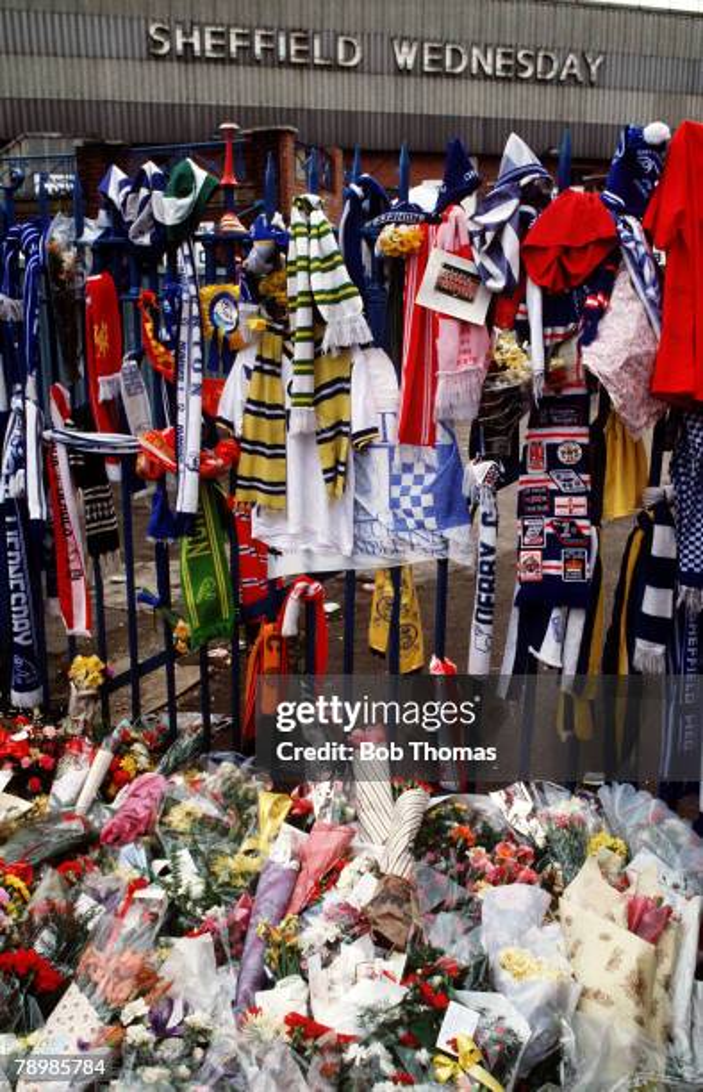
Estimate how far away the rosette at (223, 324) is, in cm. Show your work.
Opposite edges: (219, 283), (223, 375)
Actual size ≈ 31.6 cm
Apparent size = √((223 - 219)² + (375 - 283)²) = 92 px
Focal length ≈ 960 px
Distance = focal length · actual size / apparent size = 960 · 31.6 / 92 = 329.7 cm
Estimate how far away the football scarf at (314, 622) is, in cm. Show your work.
Opposite edges: (306, 576), (306, 669)
Actual size ≈ 34.6 cm
Apparent size = 669 - 576 = 93 px
Distance = focal length · actual size / apparent size = 960 · 34.6 / 93 = 357.2 cm
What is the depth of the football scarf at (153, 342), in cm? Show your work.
Opposite edges: (141, 291), (171, 383)
Actual size ≈ 34.8 cm
Apparent size = √((171 - 141)² + (383 - 291)²) = 97 px
Distance = focal length · actual size / apparent size = 960 · 34.8 / 97 = 344.4 cm
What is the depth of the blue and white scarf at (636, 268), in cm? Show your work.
Opposite edges: (618, 218), (659, 334)
Actual size ≈ 37.4 cm
Apparent size = √((659 - 618)² + (334 - 218)²) = 123 px
Distance = focal length · actual size / apparent size = 960 · 37.4 / 123 = 291.9 cm
